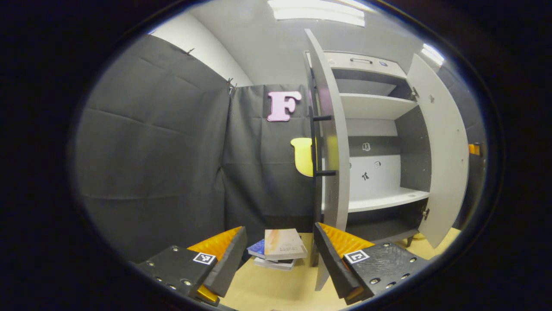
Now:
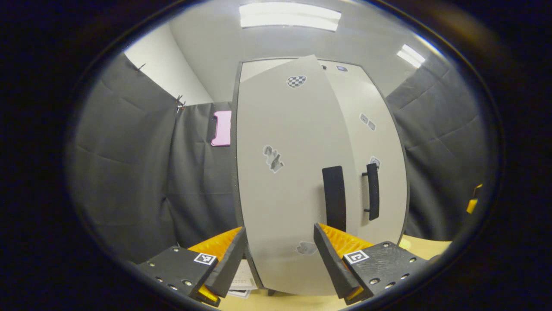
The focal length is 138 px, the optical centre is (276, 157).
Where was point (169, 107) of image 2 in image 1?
[222, 88]
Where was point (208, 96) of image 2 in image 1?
[250, 81]
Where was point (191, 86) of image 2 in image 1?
[236, 71]
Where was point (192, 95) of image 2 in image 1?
[239, 79]
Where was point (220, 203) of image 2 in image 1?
[275, 172]
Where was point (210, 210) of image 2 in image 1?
[265, 178]
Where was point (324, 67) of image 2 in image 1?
[370, 62]
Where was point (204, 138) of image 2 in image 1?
[260, 114]
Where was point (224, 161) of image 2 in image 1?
[279, 135]
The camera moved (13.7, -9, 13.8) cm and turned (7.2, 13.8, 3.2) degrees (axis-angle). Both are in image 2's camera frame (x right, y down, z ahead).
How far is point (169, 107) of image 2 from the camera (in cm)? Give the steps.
Match in image 1: (222, 88)
Lens distortion: too large to triangulate
Depth ≈ 85.1 cm
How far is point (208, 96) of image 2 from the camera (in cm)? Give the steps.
Match in image 1: (250, 81)
Lens distortion: too large to triangulate
Depth ≈ 237.2 cm
